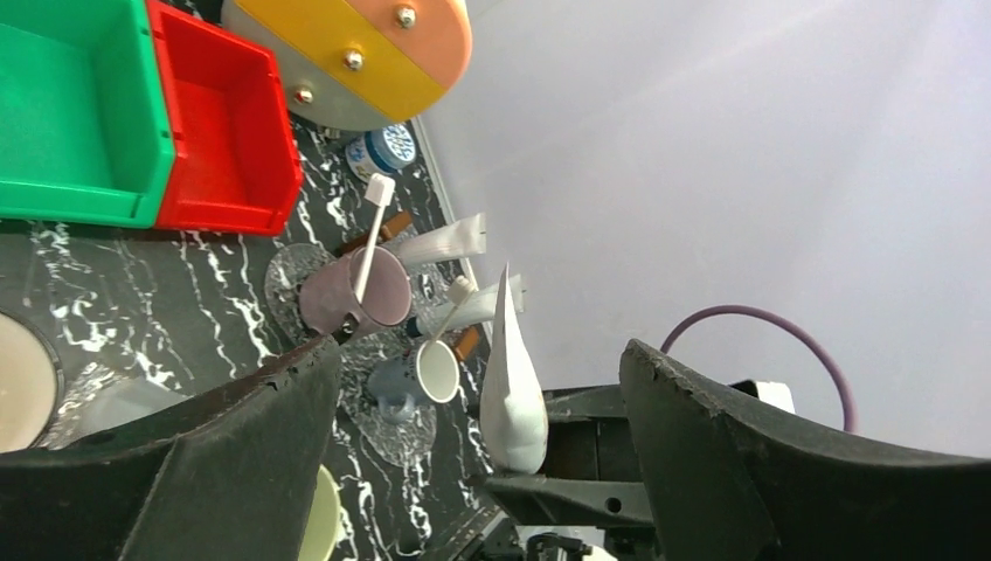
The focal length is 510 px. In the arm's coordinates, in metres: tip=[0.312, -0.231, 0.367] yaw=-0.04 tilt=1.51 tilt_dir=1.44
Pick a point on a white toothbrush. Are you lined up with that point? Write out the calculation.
White toothbrush: at (373, 234)
Going straight down, the gripper lands at: (31, 488)
Gap right in the image: about 0.148 m
Gap up in the image: about 0.254 m
Image right, in the arm's axes = (cos(yaw), sin(yaw)) = (cos(-0.04), sin(-0.04)) = (0.999, -0.040)
Image up, in the arm's axes = (-sin(yaw), cos(yaw)) = (0.040, 0.999)
Move = gap right * image right + gap up * image up = 0.148 * (0.999, -0.040) + 0.254 * (0.040, 0.999) = (0.158, 0.248) m
Target = tip + move = (0.312, -0.231) + (0.158, 0.248) = (0.470, 0.017) m
Length of the move = sqrt(0.158^2 + 0.248^2) = 0.294 m
Lined up (within 0.02 m)? 0.294 >= 0.02, so no
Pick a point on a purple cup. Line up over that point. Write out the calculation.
Purple cup: at (352, 298)
Going straight down, the gripper lands at: (31, 488)
Gap right in the image: about 0.151 m
Gap up in the image: about 0.186 m
Image right, in the arm's axes = (cos(yaw), sin(yaw)) = (cos(-0.04), sin(-0.04)) = (0.999, -0.040)
Image up, in the arm's axes = (-sin(yaw), cos(yaw)) = (0.040, 0.999)
Move = gap right * image right + gap up * image up = 0.151 * (0.999, -0.040) + 0.186 * (0.040, 0.999) = (0.158, 0.180) m
Target = tip + move = (0.312, -0.231) + (0.158, 0.180) = (0.470, -0.051) m
Length of the move = sqrt(0.158^2 + 0.180^2) = 0.240 m
Lined up before moving (within 0.02 m)? 0.240 >= 0.02, so no
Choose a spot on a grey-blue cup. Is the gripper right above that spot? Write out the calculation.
Grey-blue cup: at (415, 379)
Going straight down, the gripper lands at: (31, 488)
Gap right in the image: about 0.247 m
Gap up in the image: about 0.138 m
Image right, in the arm's axes = (cos(yaw), sin(yaw)) = (cos(-0.04), sin(-0.04)) = (0.999, -0.040)
Image up, in the arm's axes = (-sin(yaw), cos(yaw)) = (0.040, 0.999)
Move = gap right * image right + gap up * image up = 0.247 * (0.999, -0.040) + 0.138 * (0.040, 0.999) = (0.252, 0.128) m
Target = tip + move = (0.312, -0.231) + (0.252, 0.128) = (0.564, -0.103) m
Length of the move = sqrt(0.252^2 + 0.128^2) = 0.283 m
Lined up (within 0.02 m)? 0.283 >= 0.02, so no
